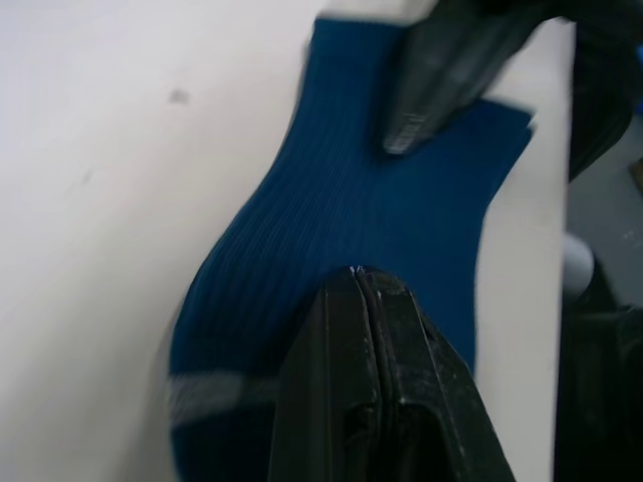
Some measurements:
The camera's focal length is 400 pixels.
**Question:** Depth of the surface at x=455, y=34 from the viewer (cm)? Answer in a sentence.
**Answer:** The surface at x=455, y=34 sits about 12.7cm away.

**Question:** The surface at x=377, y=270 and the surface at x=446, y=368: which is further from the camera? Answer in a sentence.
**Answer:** It would be the surface at x=377, y=270.

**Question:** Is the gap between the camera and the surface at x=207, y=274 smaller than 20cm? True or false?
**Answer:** true

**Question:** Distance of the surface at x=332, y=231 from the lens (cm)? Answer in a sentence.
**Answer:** The surface at x=332, y=231 sits about 11.1cm away.

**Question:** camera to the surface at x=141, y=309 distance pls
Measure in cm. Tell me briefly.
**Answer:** 10.3cm.

